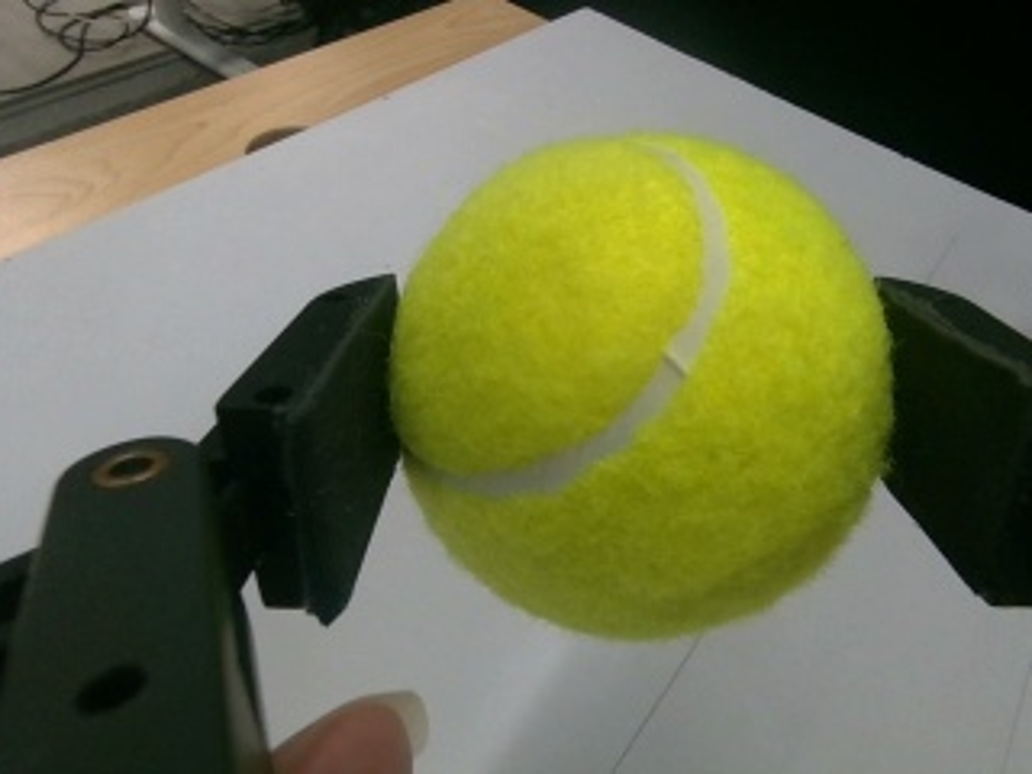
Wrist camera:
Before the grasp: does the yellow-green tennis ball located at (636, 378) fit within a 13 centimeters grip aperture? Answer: Yes.
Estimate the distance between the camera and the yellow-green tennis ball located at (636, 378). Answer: The photo places the yellow-green tennis ball located at (636, 378) at a depth of 7.9 centimeters.
